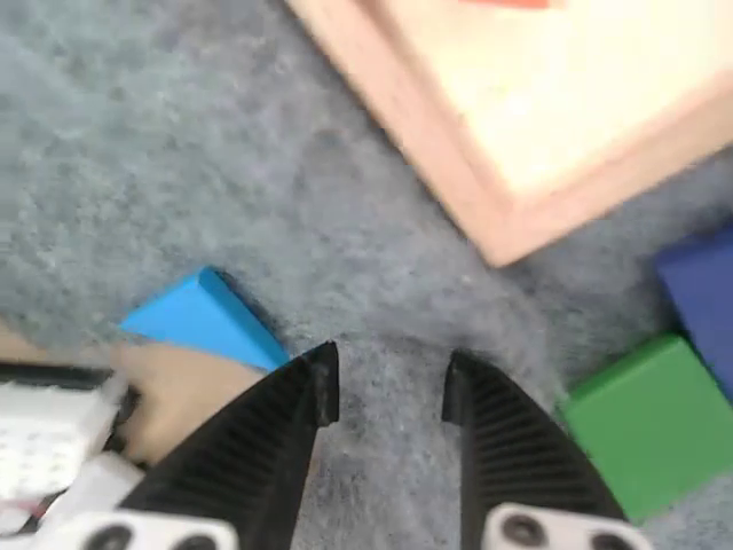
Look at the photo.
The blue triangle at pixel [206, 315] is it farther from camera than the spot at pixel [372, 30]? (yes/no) Yes.
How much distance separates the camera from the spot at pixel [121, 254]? 138 millimetres.
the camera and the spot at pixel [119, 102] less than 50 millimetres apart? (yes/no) No.
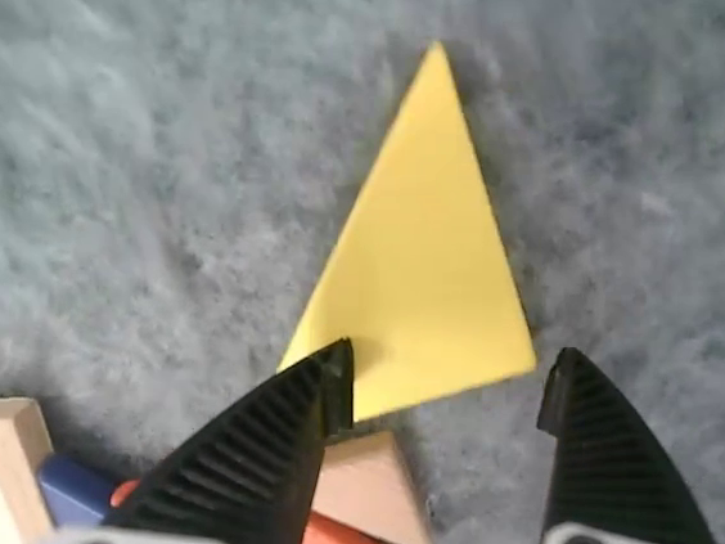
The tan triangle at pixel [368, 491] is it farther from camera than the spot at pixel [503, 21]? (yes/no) Yes.
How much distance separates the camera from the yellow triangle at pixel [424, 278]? 117 millimetres.
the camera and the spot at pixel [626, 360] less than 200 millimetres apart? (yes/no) Yes.
